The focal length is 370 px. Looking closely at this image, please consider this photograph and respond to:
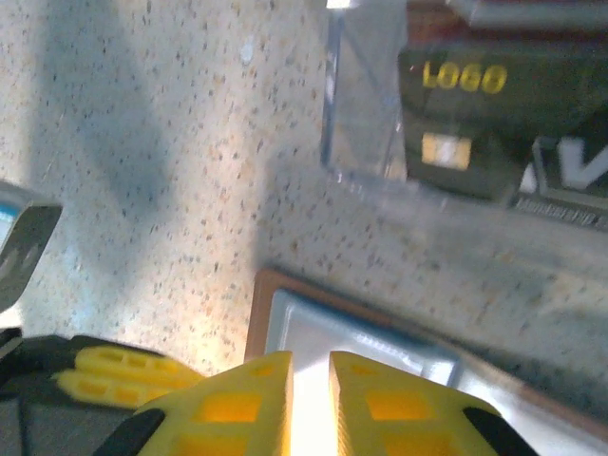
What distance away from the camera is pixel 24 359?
0.450 feet

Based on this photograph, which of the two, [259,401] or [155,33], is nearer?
[259,401]

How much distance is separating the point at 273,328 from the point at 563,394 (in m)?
0.099

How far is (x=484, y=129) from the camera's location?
0.253 feet

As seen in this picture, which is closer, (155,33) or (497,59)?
(497,59)

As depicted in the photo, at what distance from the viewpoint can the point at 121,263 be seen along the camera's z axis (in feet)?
0.717

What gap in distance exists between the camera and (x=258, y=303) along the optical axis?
16.3 centimetres

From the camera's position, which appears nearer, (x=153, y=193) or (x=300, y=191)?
(x=300, y=191)

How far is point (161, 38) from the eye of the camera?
0.558ft

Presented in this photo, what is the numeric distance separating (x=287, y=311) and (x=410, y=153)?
0.077 m

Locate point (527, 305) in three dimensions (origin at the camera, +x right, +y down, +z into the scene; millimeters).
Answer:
(66, 22, 109)

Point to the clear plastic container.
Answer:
(361,114)

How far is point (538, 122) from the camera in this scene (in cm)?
7.0

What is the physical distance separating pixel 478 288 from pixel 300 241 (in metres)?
0.066

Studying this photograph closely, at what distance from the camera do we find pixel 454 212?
0.116 m

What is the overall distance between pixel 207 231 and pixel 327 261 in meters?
0.064

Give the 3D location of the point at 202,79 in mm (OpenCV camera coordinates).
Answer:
(-45, -66, 161)

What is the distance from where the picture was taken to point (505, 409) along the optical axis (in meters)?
0.106
